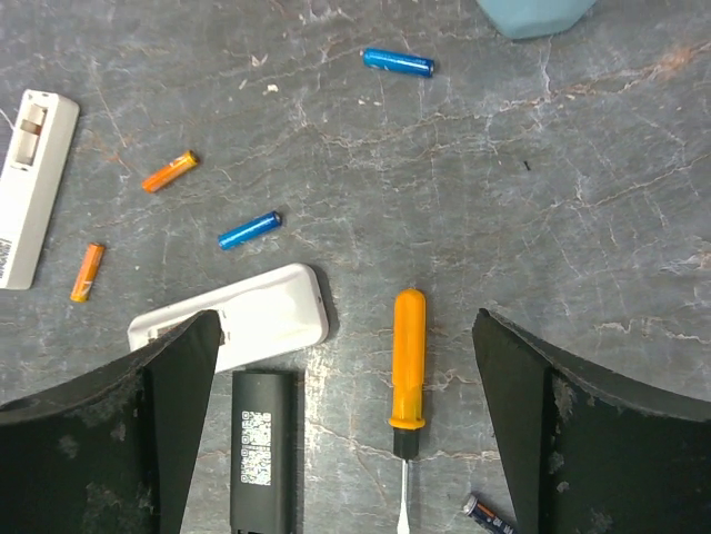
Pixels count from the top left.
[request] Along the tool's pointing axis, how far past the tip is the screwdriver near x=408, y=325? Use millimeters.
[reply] 42 millimeters
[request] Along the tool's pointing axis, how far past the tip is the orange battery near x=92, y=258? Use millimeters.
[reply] 121 millimeters
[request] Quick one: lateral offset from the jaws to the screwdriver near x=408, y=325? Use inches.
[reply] right 1.3 inches
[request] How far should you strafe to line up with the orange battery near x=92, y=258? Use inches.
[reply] left 7.1 inches
